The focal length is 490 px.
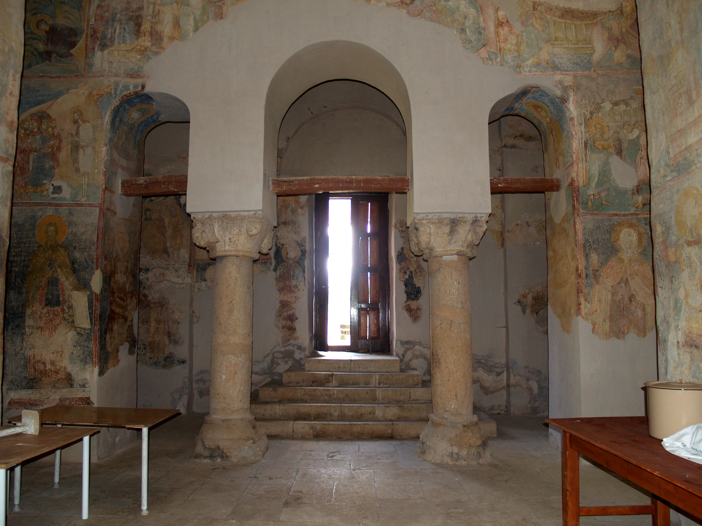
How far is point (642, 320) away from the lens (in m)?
5.31

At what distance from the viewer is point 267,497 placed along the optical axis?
4.21 meters

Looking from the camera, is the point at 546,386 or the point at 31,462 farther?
the point at 546,386

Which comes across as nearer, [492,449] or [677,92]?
[677,92]

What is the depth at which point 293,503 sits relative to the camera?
4086 mm

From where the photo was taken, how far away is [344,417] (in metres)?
6.30

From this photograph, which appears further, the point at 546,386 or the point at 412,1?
the point at 546,386

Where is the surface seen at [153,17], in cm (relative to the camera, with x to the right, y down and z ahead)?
(-231, -288, 571)

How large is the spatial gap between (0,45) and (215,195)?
7.33 feet

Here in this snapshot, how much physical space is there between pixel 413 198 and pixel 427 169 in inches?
13.7

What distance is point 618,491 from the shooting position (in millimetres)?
4453

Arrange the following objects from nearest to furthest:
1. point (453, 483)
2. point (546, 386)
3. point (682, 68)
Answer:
point (682, 68) → point (453, 483) → point (546, 386)

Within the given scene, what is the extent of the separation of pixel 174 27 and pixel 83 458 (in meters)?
4.69

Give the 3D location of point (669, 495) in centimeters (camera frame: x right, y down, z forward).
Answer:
(153, 112, 235)

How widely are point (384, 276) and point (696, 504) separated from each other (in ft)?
21.0

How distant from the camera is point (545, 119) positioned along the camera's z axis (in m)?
6.11

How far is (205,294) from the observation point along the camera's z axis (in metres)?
7.85

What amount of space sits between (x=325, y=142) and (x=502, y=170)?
3.00 metres

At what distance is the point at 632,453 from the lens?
2670mm

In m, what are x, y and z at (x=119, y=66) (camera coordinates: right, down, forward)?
(-2.69, -2.29, 5.70)

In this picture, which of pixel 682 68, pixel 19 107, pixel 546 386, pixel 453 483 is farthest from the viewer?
pixel 546 386

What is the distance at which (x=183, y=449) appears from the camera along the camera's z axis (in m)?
5.69

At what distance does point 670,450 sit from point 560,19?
4.87 m
